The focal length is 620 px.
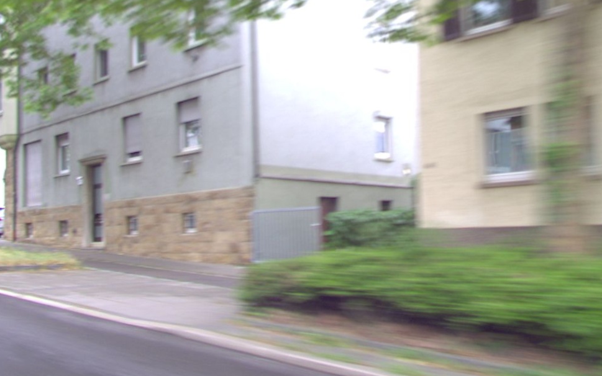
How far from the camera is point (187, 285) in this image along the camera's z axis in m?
12.7

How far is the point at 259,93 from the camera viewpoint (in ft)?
58.3

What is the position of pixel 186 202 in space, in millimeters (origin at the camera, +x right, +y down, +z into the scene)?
(-3467, 434, 19083)

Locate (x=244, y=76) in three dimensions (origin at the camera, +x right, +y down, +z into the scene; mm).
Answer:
(-1561, -3007, 17404)

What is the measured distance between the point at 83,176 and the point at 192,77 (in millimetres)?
7433

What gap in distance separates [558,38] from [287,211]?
10.8 meters

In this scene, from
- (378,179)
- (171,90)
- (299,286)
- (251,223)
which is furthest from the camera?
(378,179)

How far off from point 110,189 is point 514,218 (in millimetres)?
15386

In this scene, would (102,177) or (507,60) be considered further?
(102,177)

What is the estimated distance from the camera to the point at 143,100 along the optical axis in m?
21.0

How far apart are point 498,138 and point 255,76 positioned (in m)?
7.81

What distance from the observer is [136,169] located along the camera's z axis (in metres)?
21.2

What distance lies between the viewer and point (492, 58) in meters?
12.0

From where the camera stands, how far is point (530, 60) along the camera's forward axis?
11375mm

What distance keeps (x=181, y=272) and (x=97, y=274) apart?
241cm

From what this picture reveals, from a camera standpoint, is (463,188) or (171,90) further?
(171,90)

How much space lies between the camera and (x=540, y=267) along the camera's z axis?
5.32 m

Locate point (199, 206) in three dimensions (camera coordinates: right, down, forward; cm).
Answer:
(-296, 52, 1849)

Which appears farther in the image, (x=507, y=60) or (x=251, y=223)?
(x=251, y=223)

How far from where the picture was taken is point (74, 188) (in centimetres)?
2445

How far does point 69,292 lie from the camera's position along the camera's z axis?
36.3ft

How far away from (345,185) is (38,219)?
45.9ft

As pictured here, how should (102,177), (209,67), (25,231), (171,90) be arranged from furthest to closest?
(25,231) → (102,177) → (171,90) → (209,67)
